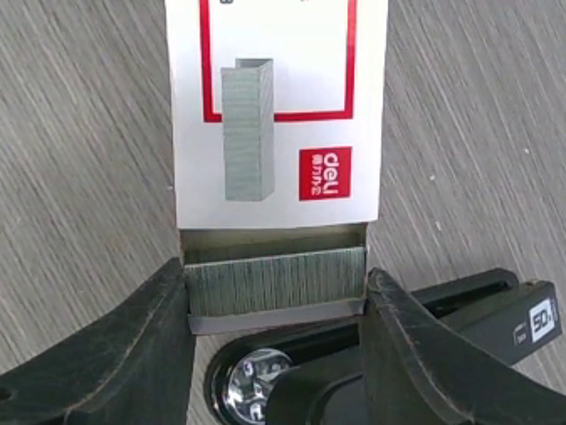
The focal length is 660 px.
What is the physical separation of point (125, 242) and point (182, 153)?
0.428 ft

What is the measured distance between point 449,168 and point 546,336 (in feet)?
0.274

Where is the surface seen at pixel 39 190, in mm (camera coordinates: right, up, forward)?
(-85, 8, 231)

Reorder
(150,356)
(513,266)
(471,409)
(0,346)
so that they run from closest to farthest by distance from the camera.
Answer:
(471,409)
(150,356)
(0,346)
(513,266)

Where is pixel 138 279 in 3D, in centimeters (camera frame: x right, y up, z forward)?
(-5.3, -2.5, 24.3)

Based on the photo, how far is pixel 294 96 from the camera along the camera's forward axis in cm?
11.6

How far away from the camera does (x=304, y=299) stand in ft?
0.431

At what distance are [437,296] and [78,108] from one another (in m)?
0.167

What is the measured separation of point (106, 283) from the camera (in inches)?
9.40

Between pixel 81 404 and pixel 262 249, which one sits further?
pixel 262 249

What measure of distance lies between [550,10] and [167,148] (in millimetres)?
210

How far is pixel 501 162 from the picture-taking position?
312 mm

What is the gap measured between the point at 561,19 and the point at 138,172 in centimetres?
22.9

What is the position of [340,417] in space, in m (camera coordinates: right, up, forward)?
(0.017, -0.061, 0.197)

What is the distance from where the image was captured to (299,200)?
0.124m

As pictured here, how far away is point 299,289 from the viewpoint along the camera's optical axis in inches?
5.15

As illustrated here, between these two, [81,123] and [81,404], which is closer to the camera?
[81,404]

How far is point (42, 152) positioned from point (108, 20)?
54mm

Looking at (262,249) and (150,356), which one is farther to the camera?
(262,249)

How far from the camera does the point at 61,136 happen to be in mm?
234

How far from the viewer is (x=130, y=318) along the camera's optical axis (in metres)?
0.106

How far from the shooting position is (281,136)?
4.70 inches

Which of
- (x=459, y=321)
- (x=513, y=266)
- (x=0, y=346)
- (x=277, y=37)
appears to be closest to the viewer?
(x=277, y=37)
